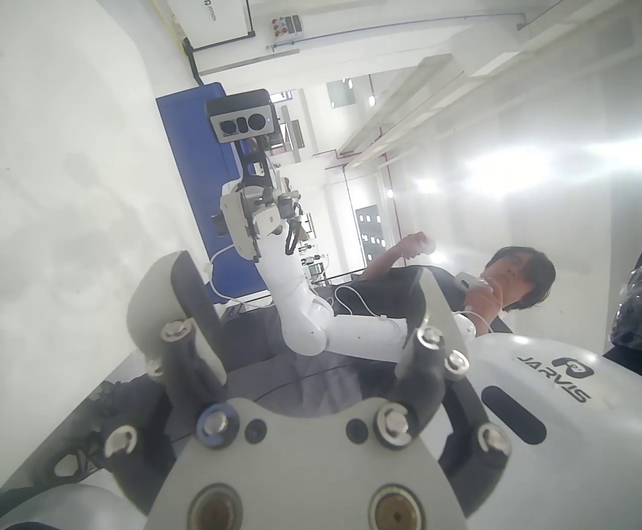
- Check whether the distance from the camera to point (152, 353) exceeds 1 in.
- Yes
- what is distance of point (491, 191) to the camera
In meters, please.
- 4.669 m
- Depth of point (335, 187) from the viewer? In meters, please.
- 7.349 m
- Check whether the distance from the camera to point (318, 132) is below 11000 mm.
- Yes
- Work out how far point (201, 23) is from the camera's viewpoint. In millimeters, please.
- 3184 mm
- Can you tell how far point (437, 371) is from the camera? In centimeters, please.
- 7.6 cm
